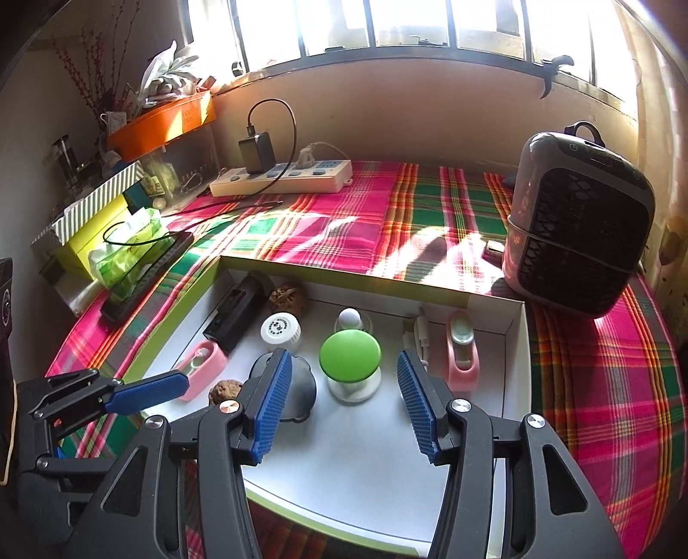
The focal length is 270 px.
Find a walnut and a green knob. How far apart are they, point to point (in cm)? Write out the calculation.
Walnut: pixel (290, 297), depth ≈ 18.5 cm
Green knob: pixel (349, 356), depth ≈ 13.7 cm
Offset in the image plane ≈ 5.0 cm
Depth offset = 18.5 − 13.7 = 4.8 cm
Total distance = √(offset in the image plane² + depth offset²) = √(5.0² + 4.8²) = 6.9 cm
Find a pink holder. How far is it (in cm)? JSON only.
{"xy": [201, 375], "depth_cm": 15.7}
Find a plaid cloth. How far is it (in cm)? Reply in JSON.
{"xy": [404, 222], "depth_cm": 28.0}
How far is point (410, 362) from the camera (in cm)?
10.5
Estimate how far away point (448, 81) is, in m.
0.31
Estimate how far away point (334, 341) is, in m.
0.14
